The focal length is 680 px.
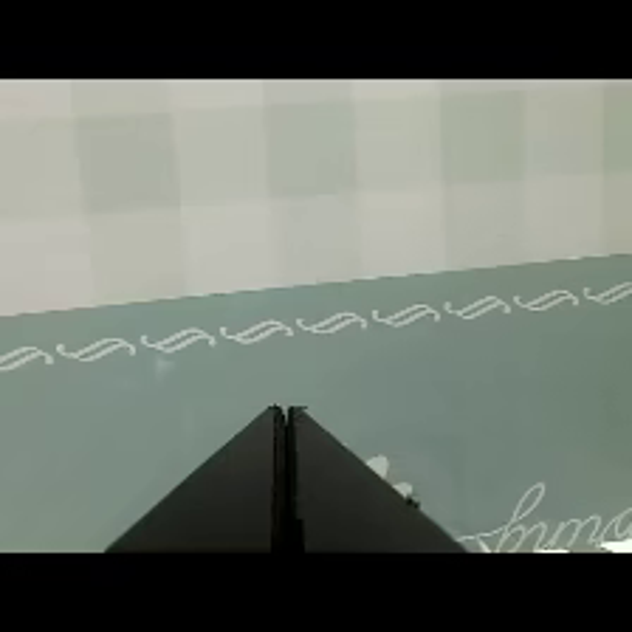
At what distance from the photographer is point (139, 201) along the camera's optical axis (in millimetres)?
289

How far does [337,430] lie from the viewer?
319 millimetres

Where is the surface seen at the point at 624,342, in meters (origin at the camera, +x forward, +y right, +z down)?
(0.337, 0.164, 0.008)

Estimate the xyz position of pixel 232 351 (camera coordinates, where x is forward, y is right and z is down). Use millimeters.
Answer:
(306, -28, 11)

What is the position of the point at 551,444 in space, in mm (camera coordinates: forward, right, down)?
(339, 129, 59)

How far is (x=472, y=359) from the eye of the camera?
0.325 m

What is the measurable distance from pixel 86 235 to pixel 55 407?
0.076 m

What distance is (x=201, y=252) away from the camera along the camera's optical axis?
29.6cm

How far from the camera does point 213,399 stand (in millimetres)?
307

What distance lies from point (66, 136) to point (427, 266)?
16.8cm

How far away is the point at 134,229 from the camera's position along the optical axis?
0.290 metres

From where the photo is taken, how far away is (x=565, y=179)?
1.044 ft

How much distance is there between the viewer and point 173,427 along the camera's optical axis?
30.6 cm

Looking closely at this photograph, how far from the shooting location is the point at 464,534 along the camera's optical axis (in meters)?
0.339

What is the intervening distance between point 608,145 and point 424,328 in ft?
0.400

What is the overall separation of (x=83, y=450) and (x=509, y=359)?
0.668 ft

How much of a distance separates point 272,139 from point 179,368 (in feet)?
0.356
